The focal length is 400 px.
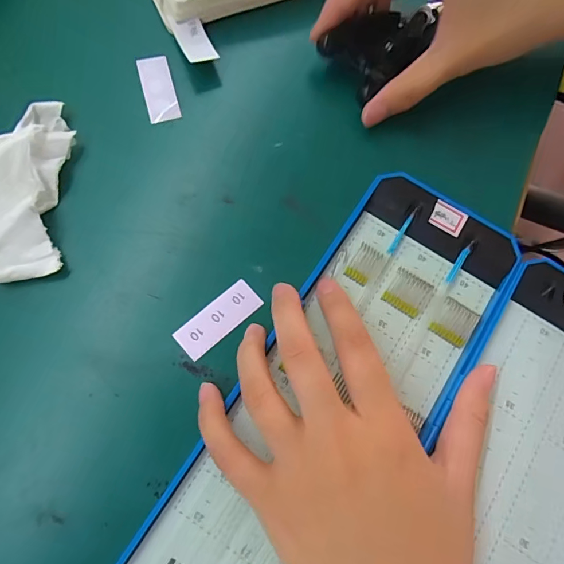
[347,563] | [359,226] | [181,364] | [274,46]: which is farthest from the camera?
[274,46]

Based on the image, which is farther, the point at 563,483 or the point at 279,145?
the point at 279,145

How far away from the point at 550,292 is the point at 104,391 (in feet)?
0.765

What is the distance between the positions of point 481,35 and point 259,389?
0.207 meters

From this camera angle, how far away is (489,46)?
0.688 feet

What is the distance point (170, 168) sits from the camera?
0.759 feet

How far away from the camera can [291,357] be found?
0.165 metres

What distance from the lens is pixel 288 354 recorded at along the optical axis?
0.166m

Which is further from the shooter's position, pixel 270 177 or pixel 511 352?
pixel 270 177

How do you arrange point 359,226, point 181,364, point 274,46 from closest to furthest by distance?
point 181,364, point 359,226, point 274,46

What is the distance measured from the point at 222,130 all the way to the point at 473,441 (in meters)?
0.211

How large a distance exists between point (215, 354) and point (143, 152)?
12.6cm

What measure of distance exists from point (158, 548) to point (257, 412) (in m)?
0.079

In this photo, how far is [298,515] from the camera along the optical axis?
0.153m

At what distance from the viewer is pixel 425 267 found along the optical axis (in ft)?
0.711

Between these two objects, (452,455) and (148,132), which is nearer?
(452,455)

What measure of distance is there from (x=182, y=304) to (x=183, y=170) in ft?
0.260

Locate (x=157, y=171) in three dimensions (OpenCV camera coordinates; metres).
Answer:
(-0.072, -0.063, 0.231)

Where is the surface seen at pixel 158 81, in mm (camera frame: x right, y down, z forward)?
(-75, -123, 245)

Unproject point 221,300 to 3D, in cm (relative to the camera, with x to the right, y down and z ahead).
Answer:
(-3.2, 0.9, 21.1)

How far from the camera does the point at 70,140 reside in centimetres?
22.3

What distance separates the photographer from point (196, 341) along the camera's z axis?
0.669 feet

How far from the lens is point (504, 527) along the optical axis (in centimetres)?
18.4
